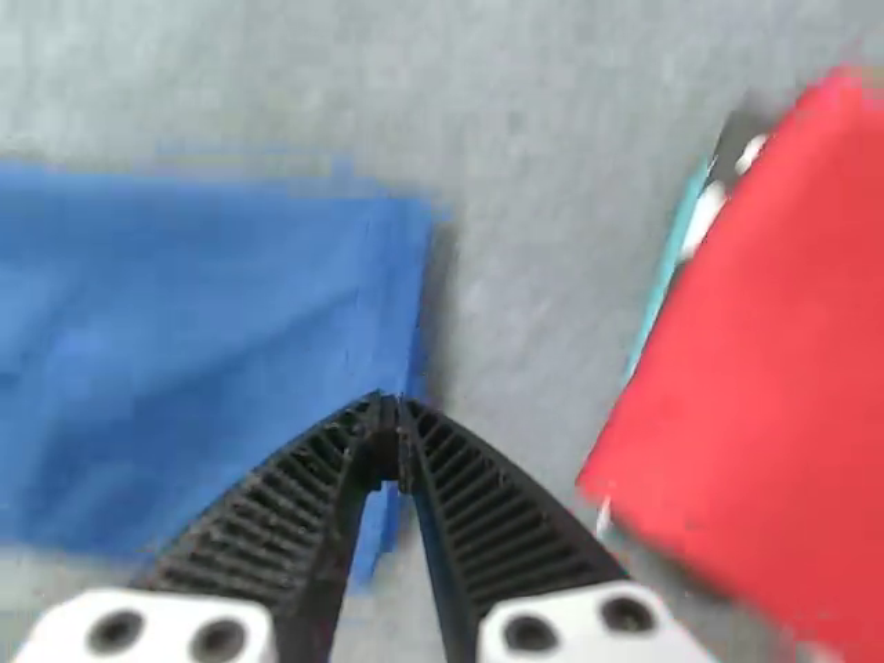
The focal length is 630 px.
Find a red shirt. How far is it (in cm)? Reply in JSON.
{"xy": [774, 401], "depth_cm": 17.1}
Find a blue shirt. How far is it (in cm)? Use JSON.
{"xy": [195, 359], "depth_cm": 24.5}
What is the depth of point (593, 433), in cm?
24.1
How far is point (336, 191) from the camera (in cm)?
23.3
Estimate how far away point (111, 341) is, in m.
0.246
